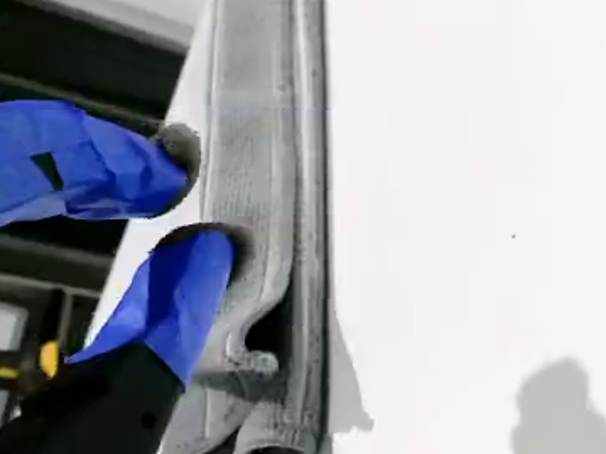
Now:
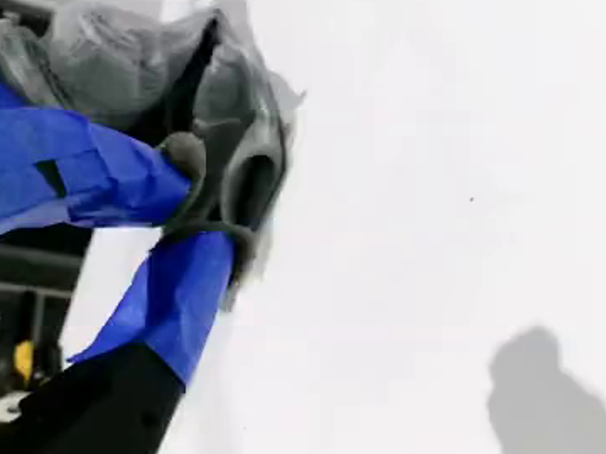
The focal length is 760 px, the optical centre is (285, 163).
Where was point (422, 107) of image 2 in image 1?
[465, 135]
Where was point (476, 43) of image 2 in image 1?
[525, 73]
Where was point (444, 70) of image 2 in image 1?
[490, 99]
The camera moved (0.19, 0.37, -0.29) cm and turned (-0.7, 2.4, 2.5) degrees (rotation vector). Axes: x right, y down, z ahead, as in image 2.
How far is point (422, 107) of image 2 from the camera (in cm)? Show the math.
In image 1: (465, 135)
Lens distortion: small
With the camera's turn undone = (465, 135) rotated by (0.7, -2.4, -2.5) degrees = (430, 119)
Shift in y = 119 - 107 = 12 px
Pixels from centre = 119 - 163 = -44 px
Depth = (focal length · move down - pixels from centre · move ahead) / shift = (760 · 0.37 - (-44) · (-0.29)) / 12 = (281.2 - 12.76) / 12 = 268.44 / 12 = 22.4 cm
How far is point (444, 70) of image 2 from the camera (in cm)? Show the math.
In image 1: (490, 99)
Lens distortion: small
With the camera's turn undone = (490, 99) rotated by (0.7, -2.4, -2.5) degrees = (453, 82)
Shift in y = 82 - 70 = 12 px
Pixels from centre = 82 - 163 = -81 px
Depth = (focal length · move down - pixels from centre · move ahead) / shift = (760 · 0.37 - (-81) · (-0.29)) / 12 = (281.2 - 23.49) / 12 = 257.71 / 12 = 21.5 cm
